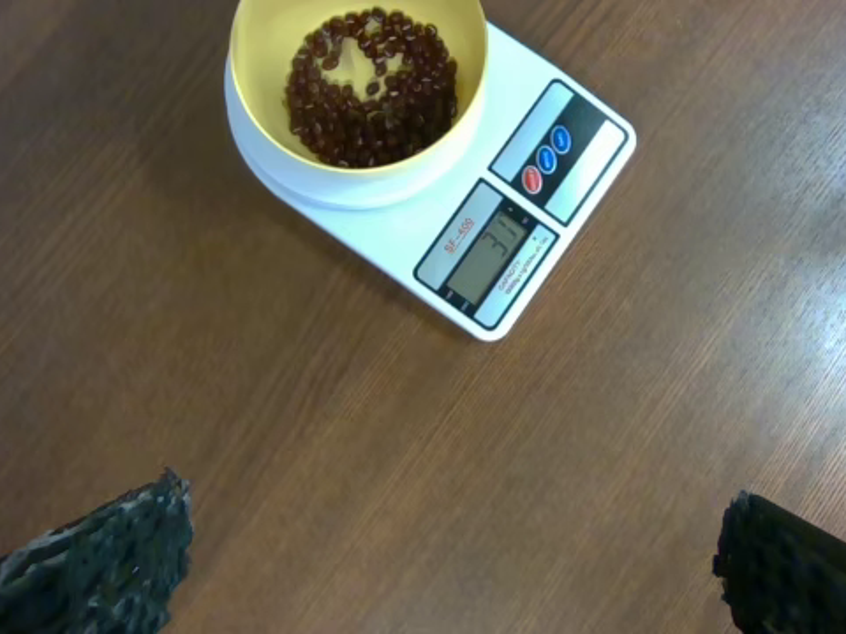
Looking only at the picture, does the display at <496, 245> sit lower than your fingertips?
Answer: no
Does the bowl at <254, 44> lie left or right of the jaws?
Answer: left
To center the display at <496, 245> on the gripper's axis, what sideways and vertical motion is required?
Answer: 1.8 cm to the right, 3.2 cm down
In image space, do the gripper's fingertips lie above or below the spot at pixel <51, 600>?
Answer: above
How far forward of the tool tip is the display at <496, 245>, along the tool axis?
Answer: 23.4 cm
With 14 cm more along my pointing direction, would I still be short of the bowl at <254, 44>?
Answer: yes
